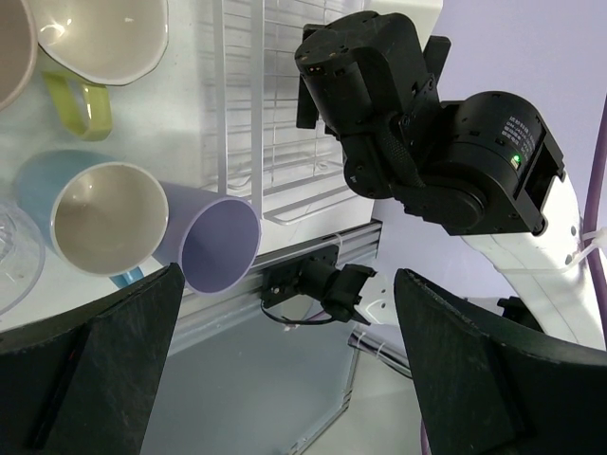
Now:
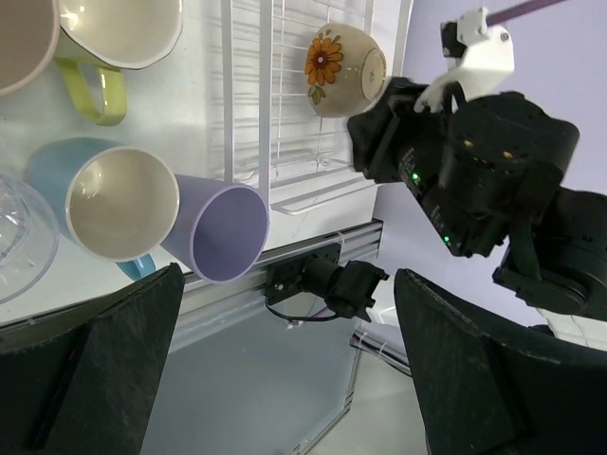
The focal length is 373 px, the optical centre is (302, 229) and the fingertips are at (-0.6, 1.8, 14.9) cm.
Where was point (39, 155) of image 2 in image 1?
[27, 167]
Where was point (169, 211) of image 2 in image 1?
[158, 226]
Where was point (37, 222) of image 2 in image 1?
[24, 236]
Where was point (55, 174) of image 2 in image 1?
[42, 187]
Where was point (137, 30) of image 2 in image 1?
[122, 44]
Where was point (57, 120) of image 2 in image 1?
[45, 131]
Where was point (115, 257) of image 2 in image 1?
[102, 272]
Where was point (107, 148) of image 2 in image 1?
[93, 164]
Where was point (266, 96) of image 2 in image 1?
[258, 101]
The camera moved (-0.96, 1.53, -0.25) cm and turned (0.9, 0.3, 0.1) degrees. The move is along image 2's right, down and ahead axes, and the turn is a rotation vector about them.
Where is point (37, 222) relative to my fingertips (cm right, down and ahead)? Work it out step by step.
In image 1: (24, 236)
Lens distortion: small
With the camera's turn undone = (24, 236) rotated by (-0.9, -0.3, -0.1) degrees = (21, 242)
Shift in y = 242 - 222 = 20 px
Pixels from centre = 242 - 229 = 13 px
Depth = (focal length * move down - pixels from centre * move ahead) / shift = (373 * 1.53 - 13 * (-0.25)) / 20 = (570.69 - (-3.25)) / 20 = 573.94 / 20 = 28.7 cm
Right of the camera ~ -20.7 cm
Down from the camera ~ -0.6 cm
From the fingertips = (right, down, depth) - fingertips = (-20.7, -0.6, 28.7) - (-0.6, 1.8, 14.9) = (-20.1, -2.4, 13.8) cm
Between the fingers? no
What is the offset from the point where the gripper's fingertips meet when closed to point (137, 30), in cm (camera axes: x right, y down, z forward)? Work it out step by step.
In image 1: (122, 44)
Lens distortion: small
With the camera's turn undone = (122, 44) rotated by (-0.9, -0.3, -0.1) degrees = (121, 51)
Shift in y = 51 - 30 = 21 px
Pixels from centre = 51 - 229 = -178 px
Depth = (focal length * move down - pixels from centre * move ahead) / shift = (373 * 1.53 - (-178) * (-0.25)) / 21 = (570.69 - 44.5) / 21 = 526.19 / 21 = 25.1 cm
Right of the camera ~ -11.2 cm
Down from the camera ~ -13.7 cm
From the fingertips = (right, down, depth) - fingertips = (-11.2, -13.7, 25.1) - (-0.6, 1.8, 14.9) = (-10.6, -15.5, 10.2) cm
Between the fingers? no
